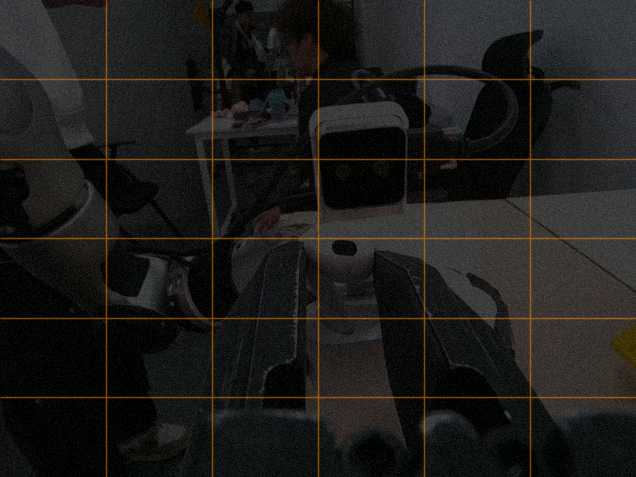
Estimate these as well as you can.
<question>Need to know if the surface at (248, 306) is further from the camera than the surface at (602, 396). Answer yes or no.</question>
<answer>No</answer>
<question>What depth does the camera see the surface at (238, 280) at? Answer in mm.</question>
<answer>278</answer>
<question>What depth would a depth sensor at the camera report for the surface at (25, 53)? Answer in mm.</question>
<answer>774</answer>
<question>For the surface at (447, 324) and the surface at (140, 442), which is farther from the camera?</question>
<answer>surface at (140, 442)</answer>
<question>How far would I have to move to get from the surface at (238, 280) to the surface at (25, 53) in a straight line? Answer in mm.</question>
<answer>819</answer>
